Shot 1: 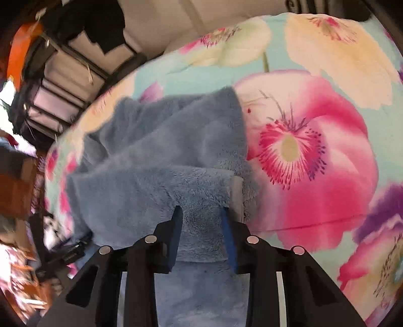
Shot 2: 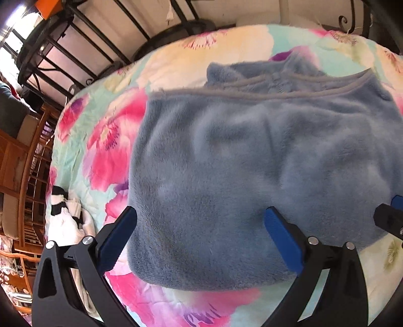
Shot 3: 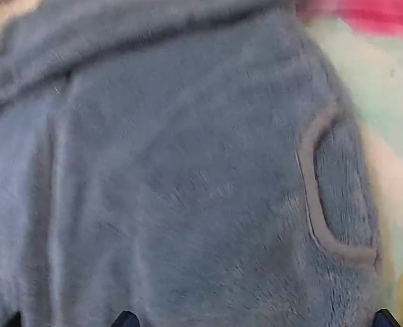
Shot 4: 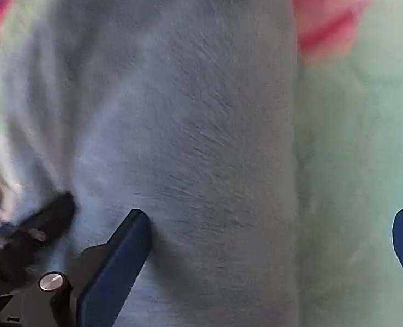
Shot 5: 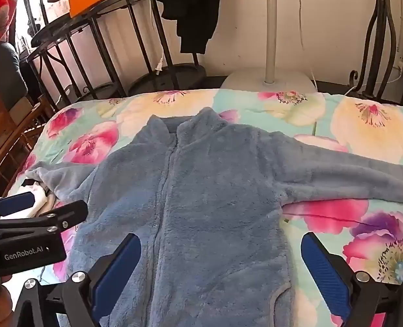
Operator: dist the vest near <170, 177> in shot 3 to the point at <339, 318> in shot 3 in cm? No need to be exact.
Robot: 9 centimeters
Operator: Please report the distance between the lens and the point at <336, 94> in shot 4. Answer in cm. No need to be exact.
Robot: 15 centimeters
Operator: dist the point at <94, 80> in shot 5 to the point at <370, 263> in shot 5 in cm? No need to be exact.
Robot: 143 centimeters
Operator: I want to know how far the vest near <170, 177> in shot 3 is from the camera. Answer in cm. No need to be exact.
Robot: 13 centimeters
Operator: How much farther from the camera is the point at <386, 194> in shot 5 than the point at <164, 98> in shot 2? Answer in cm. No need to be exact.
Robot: 9 centimeters
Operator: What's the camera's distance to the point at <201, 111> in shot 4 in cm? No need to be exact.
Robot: 12 centimeters
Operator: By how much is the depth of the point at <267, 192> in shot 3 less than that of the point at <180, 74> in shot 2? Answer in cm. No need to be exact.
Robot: 11 centimeters
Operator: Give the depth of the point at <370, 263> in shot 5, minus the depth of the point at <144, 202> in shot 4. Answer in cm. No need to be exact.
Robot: 6 centimeters
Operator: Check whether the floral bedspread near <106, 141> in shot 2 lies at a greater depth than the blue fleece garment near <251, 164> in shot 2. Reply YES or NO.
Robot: YES
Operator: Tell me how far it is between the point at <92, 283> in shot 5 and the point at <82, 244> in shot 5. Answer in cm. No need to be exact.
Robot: 27 centimeters
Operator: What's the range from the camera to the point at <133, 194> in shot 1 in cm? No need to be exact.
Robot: 16 centimeters
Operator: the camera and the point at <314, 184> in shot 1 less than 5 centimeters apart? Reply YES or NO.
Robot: NO
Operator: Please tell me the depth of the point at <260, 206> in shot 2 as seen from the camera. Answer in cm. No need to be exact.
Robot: 11 centimeters
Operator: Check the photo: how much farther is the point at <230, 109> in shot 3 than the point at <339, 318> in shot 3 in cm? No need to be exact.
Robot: 5 centimeters
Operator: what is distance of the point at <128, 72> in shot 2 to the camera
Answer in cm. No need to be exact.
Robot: 29 centimeters
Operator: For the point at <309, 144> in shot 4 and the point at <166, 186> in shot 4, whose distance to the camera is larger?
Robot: the point at <309, 144> in shot 4
